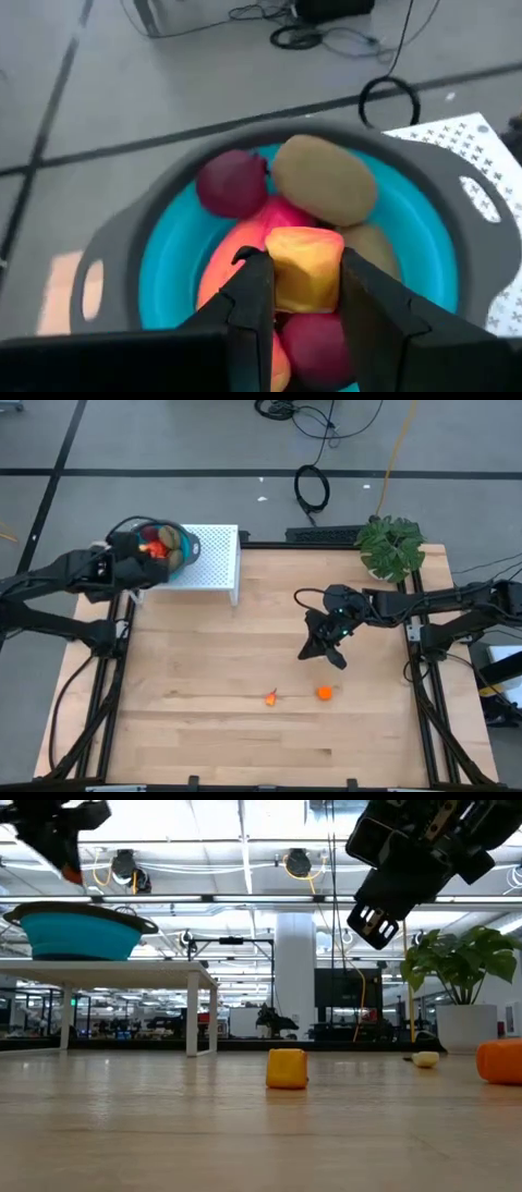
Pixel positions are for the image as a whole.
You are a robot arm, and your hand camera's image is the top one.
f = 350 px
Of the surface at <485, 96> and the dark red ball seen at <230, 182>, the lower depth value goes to the dark red ball seen at <230, 182>.
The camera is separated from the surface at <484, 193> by 0.205 m.
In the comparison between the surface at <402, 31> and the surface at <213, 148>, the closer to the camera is the surface at <213, 148>.
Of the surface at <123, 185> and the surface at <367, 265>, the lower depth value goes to the surface at <367, 265>.
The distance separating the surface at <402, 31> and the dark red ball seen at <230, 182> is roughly 2.328 m.
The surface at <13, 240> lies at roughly 1.572 m from the camera.
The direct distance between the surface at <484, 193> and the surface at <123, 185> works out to 1.657 m.
